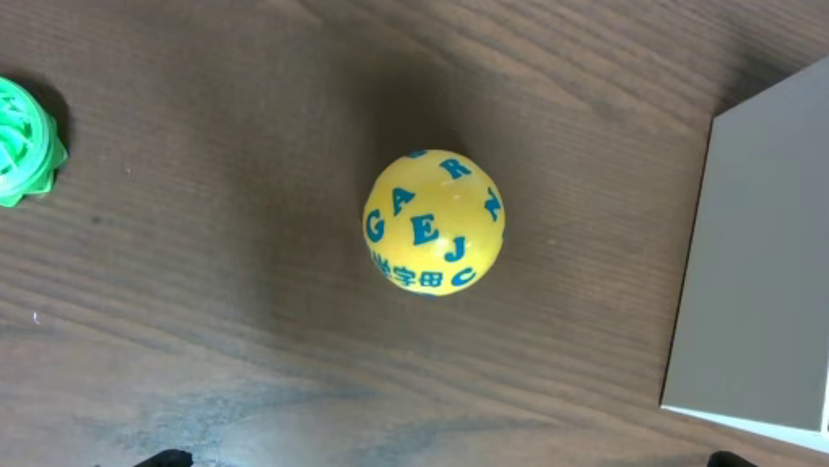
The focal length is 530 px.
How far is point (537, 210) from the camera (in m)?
0.299
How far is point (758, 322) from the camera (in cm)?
25.3
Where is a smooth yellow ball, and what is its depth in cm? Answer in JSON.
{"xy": [433, 210], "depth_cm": 21.6}
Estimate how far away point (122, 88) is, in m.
0.250
